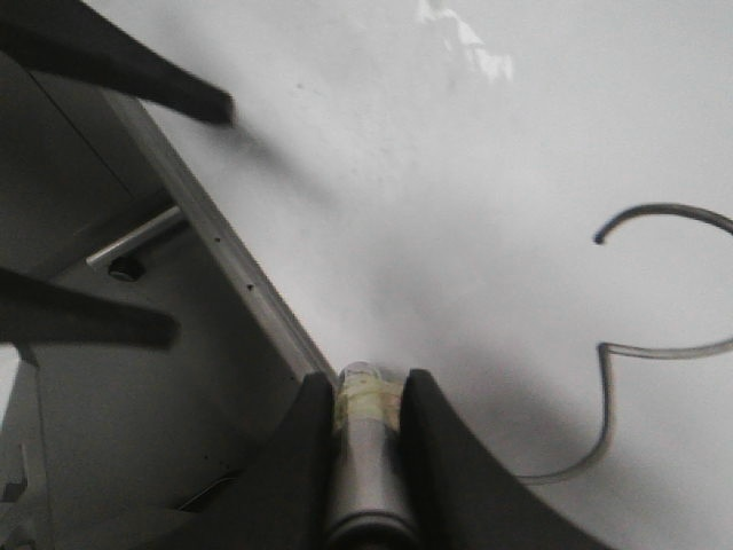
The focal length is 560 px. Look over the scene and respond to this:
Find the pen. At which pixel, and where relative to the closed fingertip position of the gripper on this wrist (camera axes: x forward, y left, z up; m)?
(370, 395), offset (0.006, 0.001, 0.003)

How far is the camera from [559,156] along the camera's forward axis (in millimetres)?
179

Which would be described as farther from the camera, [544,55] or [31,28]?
[544,55]

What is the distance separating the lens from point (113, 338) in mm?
155

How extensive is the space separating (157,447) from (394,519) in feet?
4.141

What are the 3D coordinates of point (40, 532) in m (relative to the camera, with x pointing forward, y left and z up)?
(0.423, 0.248, -0.202)

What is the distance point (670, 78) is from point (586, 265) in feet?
0.189

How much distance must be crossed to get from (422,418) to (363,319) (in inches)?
5.75

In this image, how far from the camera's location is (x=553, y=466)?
19.3cm

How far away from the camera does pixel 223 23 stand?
0.278 meters

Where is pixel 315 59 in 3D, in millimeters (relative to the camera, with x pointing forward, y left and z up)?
(239, 24, 87)

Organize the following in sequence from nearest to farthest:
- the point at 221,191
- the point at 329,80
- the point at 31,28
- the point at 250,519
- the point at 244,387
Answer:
the point at 250,519 → the point at 31,28 → the point at 329,80 → the point at 221,191 → the point at 244,387

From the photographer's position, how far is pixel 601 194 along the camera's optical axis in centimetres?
17.2

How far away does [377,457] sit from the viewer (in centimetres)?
9.3

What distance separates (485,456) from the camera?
0.082 metres

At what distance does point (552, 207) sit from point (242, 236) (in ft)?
0.526

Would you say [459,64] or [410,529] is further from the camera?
[459,64]

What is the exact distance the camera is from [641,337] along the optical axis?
169 millimetres
